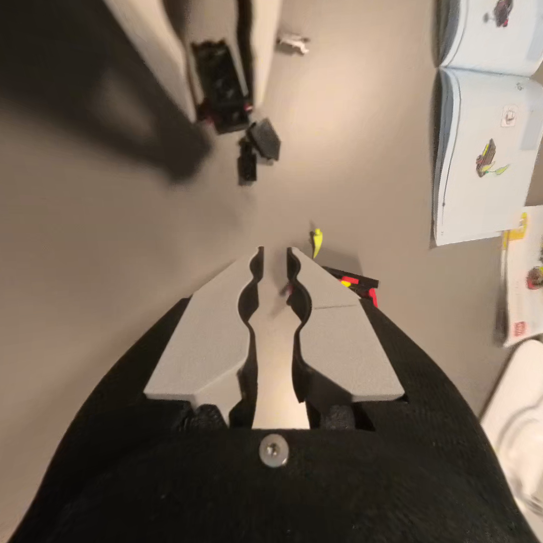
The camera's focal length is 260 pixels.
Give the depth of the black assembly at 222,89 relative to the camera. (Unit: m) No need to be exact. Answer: 0.11 m
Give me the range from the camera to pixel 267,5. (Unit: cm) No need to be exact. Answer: 10 cm
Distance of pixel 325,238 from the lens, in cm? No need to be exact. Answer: 19 cm
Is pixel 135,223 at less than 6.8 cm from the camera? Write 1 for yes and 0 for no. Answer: 0
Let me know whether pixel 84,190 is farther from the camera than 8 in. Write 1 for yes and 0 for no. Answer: 0
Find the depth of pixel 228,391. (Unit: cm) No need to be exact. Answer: 7 cm
